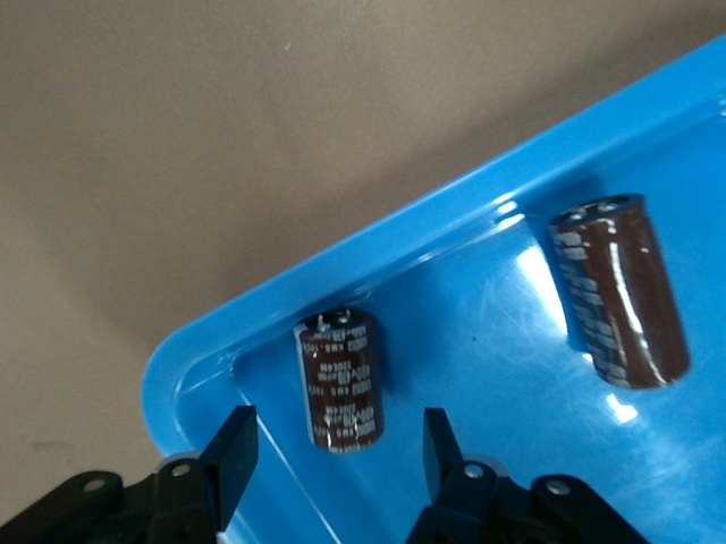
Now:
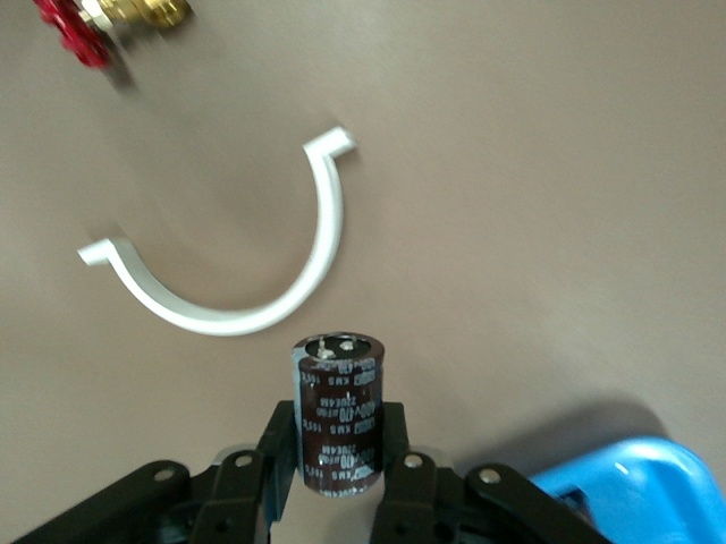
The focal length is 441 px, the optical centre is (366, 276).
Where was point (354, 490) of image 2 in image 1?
moved
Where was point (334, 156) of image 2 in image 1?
out of view
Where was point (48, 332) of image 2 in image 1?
out of view
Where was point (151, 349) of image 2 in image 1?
out of view
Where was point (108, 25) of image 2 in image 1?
out of view
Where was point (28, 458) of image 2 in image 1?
out of view
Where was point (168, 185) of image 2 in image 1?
out of view
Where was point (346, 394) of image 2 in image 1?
moved
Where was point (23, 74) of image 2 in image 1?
out of view
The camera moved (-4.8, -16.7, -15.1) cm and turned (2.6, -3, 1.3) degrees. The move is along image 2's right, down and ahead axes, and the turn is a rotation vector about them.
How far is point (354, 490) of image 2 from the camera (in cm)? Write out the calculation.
In image 1: it moved, so can't triangulate
Depth ~ 14.2 cm
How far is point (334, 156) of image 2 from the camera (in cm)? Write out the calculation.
In image 1: out of view, so can't triangulate
Depth ~ 27.9 cm
